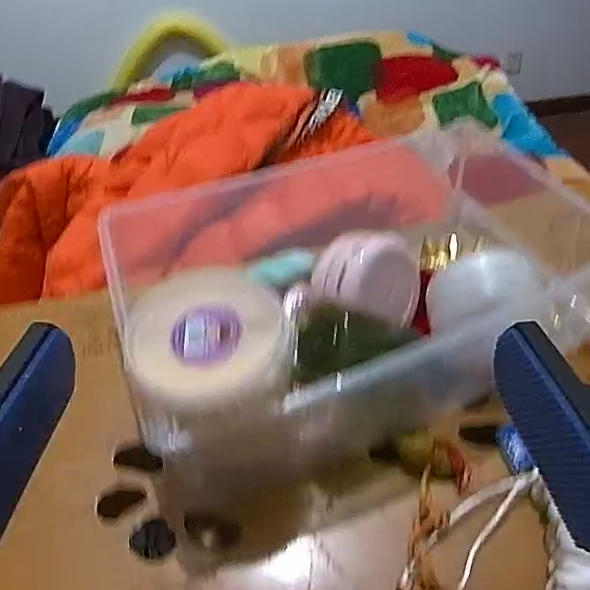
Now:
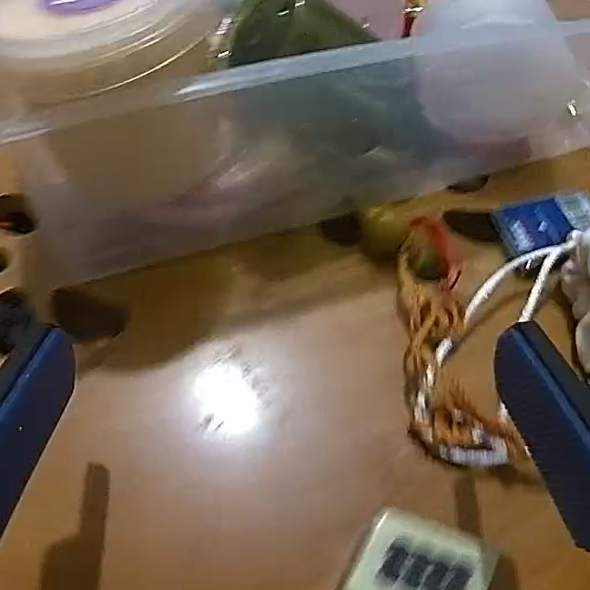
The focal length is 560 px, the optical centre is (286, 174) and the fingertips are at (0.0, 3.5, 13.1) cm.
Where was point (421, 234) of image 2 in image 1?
[441, 452]
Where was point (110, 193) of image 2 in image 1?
[228, 461]
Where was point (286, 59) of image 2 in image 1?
[343, 372]
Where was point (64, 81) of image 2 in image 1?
[201, 414]
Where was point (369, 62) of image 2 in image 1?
[400, 363]
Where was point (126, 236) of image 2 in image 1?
[234, 477]
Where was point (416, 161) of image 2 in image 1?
[436, 398]
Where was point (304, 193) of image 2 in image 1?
[357, 435]
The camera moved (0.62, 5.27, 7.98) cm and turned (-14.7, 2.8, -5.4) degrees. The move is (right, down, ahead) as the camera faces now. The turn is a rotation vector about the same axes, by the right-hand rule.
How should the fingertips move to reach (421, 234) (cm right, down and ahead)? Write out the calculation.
In image 1: (441, 452)
Lens distortion: too large to triangulate
Depth by eye ≈ 18.3 cm
Right of the camera = (x − centre x) × depth / focal length = (421 − 286) × 18.3 / 560 = 4.4 cm
Down from the camera = (y − centre y) × depth / focal length = (234 − 174) × 18.3 / 560 = 2.0 cm
Offset = (right, down, depth) − fingertips = (4.4, 2.0, 18.3) − (0.0, 3.5, 13.1) = (4.4, -1.5, 5.2) cm
Between the fingers? no
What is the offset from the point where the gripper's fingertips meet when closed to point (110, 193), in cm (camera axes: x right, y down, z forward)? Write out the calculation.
In image 1: (228, 461)
Lens distortion: too large to triangulate
Depth by eye ≈ 14.9 cm
Right of the camera = (x − centre x) × depth / focal length = (110 − 286) × 14.9 / 560 = -4.7 cm
Down from the camera = (y − centre y) × depth / focal length = (193 − 174) × 14.9 / 560 = 0.5 cm
Offset = (right, down, depth) − fingertips = (-4.7, 0.5, 14.9) − (0.0, 3.5, 13.1) = (-4.7, -3.0, 1.8) cm
Between the fingers? no
